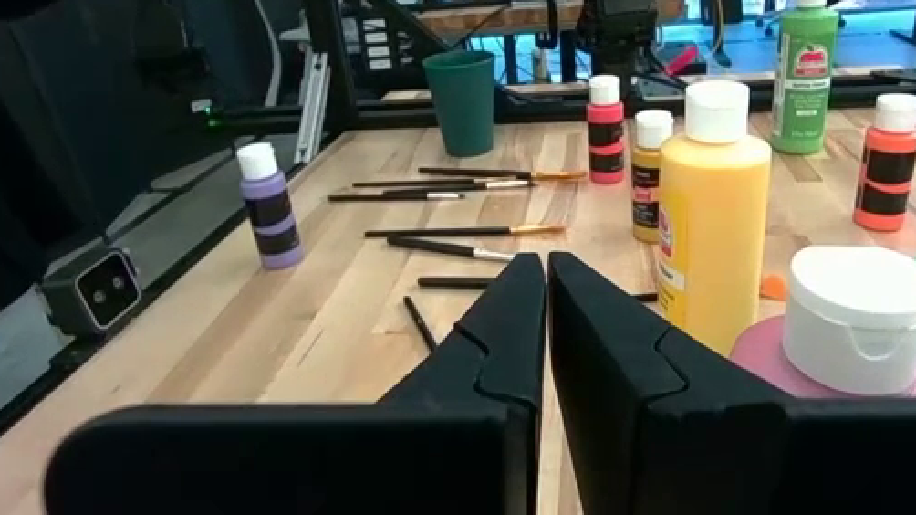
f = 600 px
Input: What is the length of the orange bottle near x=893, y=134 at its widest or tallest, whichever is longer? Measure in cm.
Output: 10
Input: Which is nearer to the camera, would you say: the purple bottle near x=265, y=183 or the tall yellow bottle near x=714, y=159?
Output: tall yellow bottle
